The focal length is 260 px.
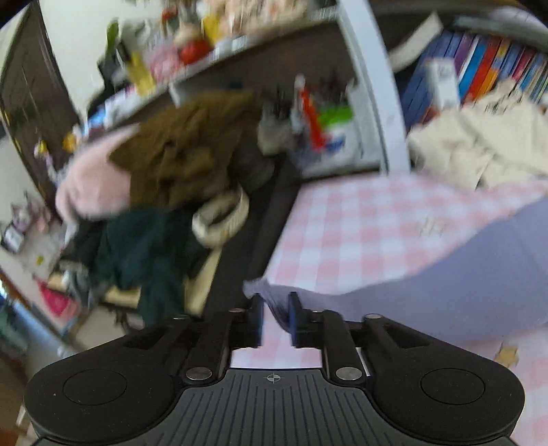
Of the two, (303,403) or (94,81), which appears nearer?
(303,403)

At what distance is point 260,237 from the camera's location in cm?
34.9

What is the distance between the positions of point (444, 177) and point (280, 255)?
280 mm

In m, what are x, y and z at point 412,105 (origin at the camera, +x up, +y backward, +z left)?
(0.243, -0.379, -0.253)

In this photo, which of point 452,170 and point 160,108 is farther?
point 160,108

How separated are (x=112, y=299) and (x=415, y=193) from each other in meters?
0.540

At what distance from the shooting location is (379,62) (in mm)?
296

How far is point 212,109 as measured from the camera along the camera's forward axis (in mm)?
361

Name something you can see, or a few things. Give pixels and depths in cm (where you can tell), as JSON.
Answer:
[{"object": "lilac sleeve", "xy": [462, 270]}, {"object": "checked cover", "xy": [360, 223], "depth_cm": 33.5}]

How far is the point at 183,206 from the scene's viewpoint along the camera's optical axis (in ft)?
1.197

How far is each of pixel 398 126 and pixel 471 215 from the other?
18.4 cm

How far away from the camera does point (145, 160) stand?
0.353 meters

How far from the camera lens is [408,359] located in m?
0.061

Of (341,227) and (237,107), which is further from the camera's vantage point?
(237,107)

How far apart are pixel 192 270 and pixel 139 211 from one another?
0.417 feet

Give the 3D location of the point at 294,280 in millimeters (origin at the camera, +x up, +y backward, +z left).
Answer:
(-51, -299, -22)

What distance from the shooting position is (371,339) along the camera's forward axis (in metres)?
0.079

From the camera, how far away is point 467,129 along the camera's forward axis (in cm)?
29.3
